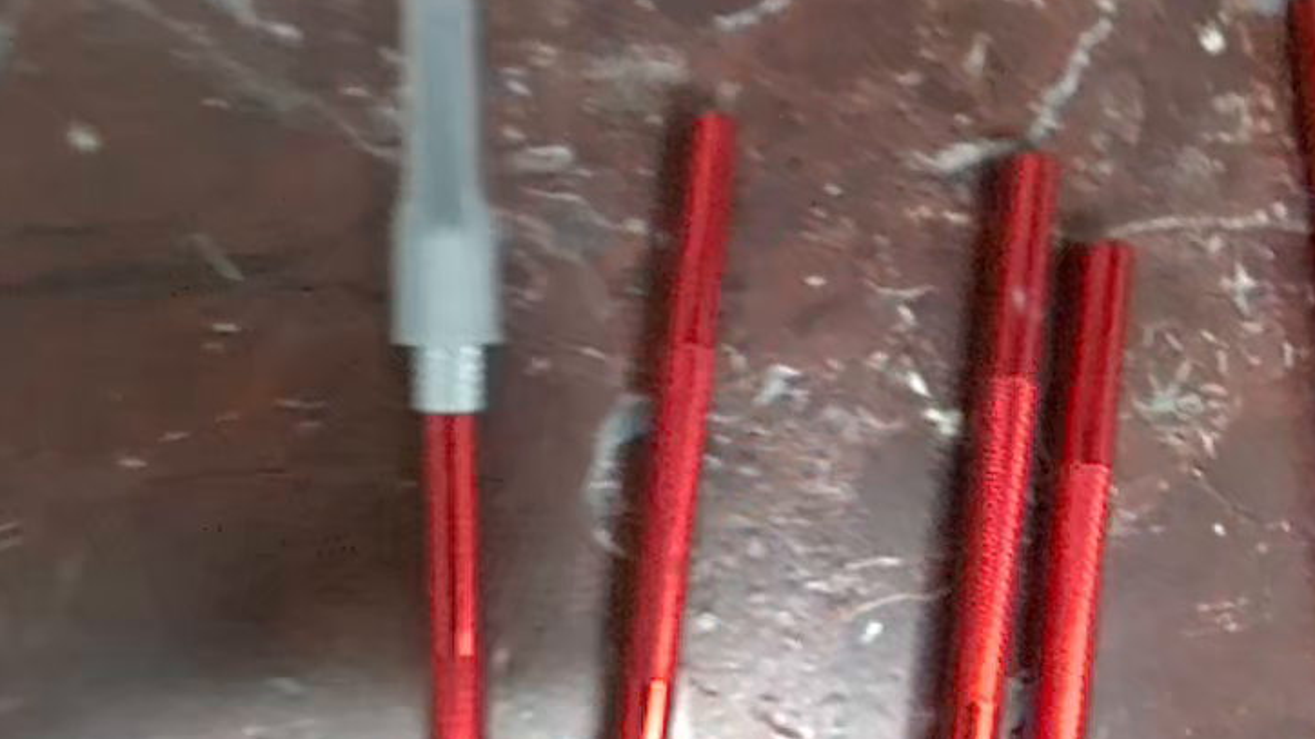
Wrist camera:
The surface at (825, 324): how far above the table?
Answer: Its height is 0 mm.
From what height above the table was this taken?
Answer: It's 153 mm up.
